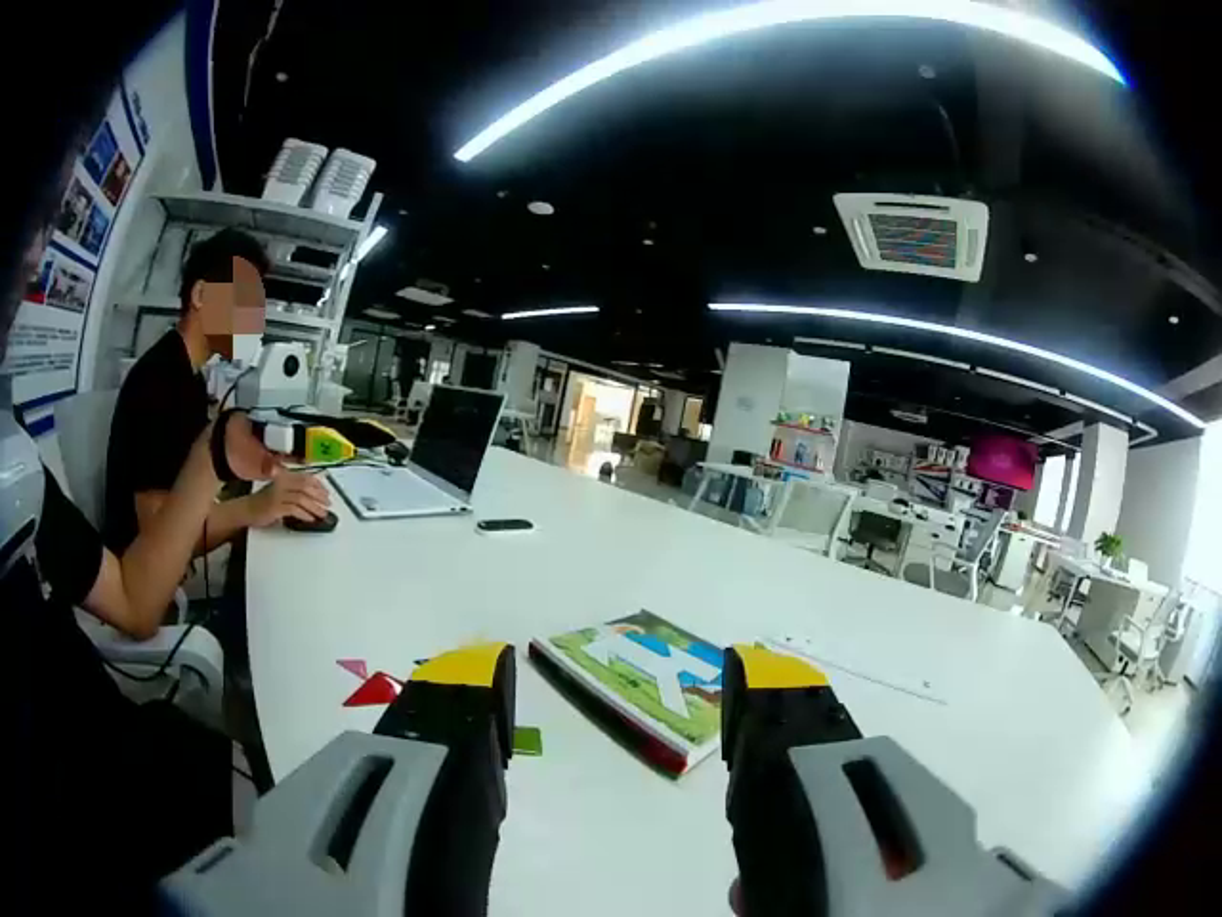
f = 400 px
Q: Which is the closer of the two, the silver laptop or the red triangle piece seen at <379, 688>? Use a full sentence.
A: Of the silver laptop and the red triangle piece seen at <379, 688>, the shallower in depth is the red triangle piece.
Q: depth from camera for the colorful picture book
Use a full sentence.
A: Along the camera's viewing axis, the colorful picture book is 34.0cm out.
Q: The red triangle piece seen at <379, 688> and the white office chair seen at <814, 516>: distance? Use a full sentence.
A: The distance from the red triangle piece seen at <379, 688> to the white office chair seen at <814, 516> is 217.6cm.
